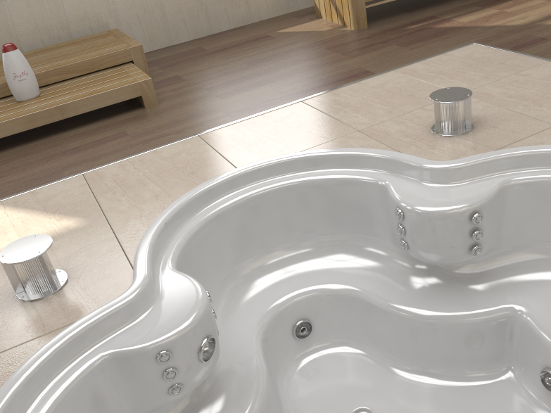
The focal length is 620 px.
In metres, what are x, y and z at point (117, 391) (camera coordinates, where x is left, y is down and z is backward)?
(0.41, 0.49, -1.64)

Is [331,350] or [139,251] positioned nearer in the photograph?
[139,251]

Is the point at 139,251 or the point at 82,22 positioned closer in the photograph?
the point at 139,251

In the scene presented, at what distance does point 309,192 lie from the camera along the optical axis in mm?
2277

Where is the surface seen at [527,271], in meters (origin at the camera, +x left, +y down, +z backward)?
(-0.85, 0.22, -2.08)

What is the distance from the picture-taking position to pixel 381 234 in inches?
88.9

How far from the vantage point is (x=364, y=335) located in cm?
225

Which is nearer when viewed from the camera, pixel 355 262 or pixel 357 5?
pixel 355 262

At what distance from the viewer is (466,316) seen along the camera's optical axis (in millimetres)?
1985

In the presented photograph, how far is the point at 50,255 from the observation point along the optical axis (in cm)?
199

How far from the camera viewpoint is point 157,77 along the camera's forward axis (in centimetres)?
360

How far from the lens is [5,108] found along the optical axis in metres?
3.05

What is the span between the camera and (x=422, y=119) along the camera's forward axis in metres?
2.41

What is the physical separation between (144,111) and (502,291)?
1.90 m

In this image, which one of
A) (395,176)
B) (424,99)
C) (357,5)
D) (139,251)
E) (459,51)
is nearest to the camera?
(139,251)

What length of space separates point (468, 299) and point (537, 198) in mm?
399

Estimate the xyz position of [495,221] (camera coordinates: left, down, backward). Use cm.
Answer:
(-71, 5, -199)

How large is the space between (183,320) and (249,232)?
2.23ft

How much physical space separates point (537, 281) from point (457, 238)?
0.35 metres

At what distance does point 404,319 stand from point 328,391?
0.36 metres

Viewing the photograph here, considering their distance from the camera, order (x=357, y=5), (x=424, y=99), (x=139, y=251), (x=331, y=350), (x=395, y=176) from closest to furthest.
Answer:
(x=139, y=251)
(x=395, y=176)
(x=331, y=350)
(x=424, y=99)
(x=357, y=5)

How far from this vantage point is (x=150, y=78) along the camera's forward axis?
10.1 feet

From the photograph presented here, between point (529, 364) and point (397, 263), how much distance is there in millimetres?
546
